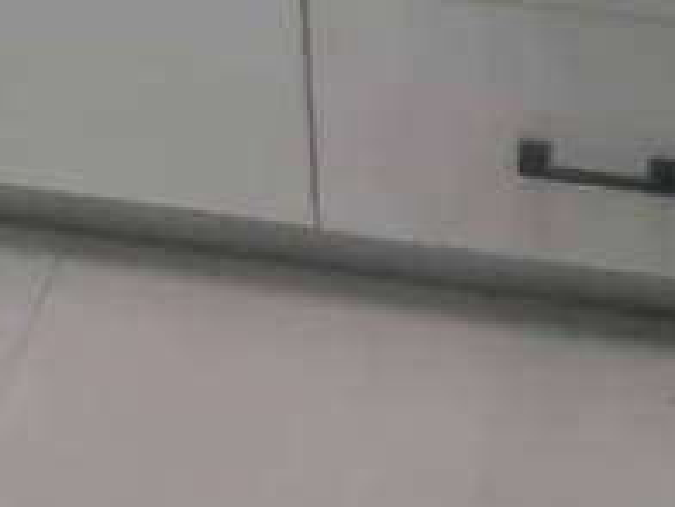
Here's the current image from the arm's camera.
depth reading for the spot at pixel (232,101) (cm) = 75
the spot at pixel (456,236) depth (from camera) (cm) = 81
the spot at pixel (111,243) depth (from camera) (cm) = 96
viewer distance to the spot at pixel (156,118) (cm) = 78
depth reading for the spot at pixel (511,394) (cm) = 89
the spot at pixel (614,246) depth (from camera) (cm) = 80
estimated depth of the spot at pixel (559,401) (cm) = 88
